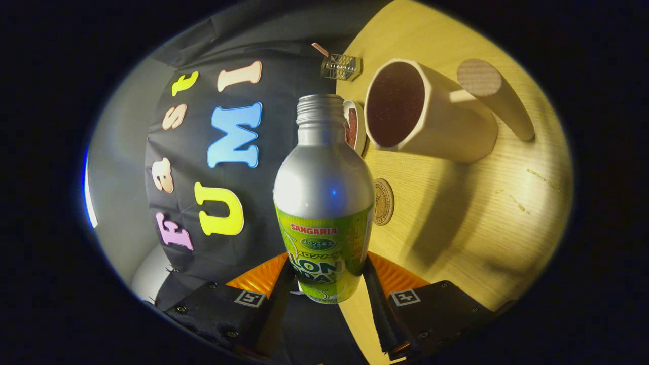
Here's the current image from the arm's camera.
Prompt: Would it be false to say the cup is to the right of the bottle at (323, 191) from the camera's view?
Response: no

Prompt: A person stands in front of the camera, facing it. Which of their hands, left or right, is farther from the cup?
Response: right

